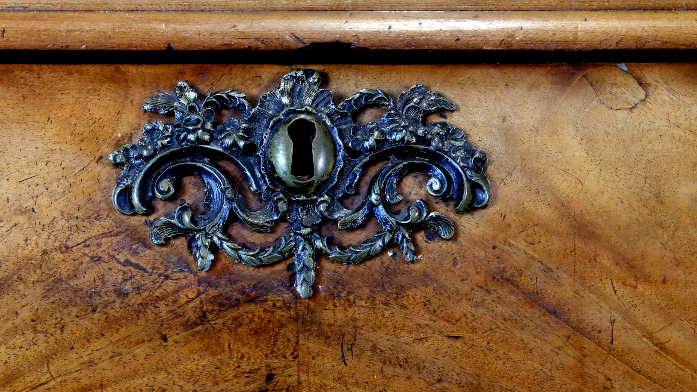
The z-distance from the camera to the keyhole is 25 cm.
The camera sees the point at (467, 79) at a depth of 25 cm.
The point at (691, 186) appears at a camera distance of 25 cm.
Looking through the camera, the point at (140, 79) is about 25 cm away.
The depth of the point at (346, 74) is 25 cm.
